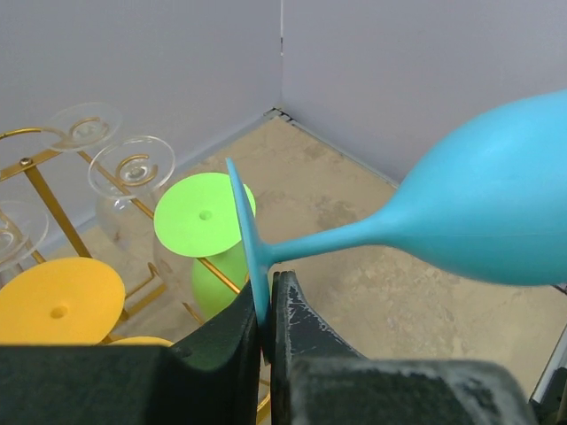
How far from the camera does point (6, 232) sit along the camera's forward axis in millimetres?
266

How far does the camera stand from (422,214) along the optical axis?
0.456ft

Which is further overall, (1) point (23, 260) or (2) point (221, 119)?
(2) point (221, 119)

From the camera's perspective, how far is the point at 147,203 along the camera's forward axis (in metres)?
0.309

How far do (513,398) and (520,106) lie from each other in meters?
0.141

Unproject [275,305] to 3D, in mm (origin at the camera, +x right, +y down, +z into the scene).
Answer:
(-2, 27, 110)

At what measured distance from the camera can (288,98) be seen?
94.1cm

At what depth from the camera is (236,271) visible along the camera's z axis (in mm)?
282

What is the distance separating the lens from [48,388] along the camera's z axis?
32 millimetres

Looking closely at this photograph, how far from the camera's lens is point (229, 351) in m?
0.076

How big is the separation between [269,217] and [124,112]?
1.016ft

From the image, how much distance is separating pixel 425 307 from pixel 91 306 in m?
0.510

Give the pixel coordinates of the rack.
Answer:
(54,206)

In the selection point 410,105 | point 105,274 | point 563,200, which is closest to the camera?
point 563,200

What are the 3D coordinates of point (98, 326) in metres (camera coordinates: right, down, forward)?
(-0.108, 0.067, 0.225)

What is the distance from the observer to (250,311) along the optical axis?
103 mm

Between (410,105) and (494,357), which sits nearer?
(494,357)

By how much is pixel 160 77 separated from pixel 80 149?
0.389 metres
